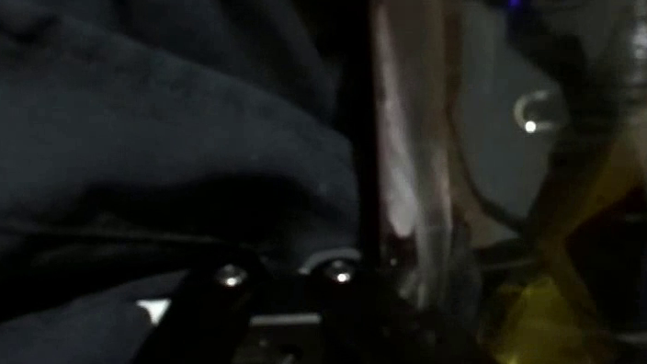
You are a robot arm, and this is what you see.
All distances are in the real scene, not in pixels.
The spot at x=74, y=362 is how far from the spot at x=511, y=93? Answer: Approx. 9.3 cm
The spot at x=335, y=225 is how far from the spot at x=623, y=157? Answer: Approx. 5.7 cm
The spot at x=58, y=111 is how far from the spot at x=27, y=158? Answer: Approx. 0.9 cm
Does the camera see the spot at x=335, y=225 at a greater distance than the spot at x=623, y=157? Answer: Yep
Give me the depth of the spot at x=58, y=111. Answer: Approx. 11.6 cm
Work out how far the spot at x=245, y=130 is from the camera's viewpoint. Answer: Approx. 12.6 cm
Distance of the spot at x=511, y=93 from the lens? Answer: Approx. 11.6 cm
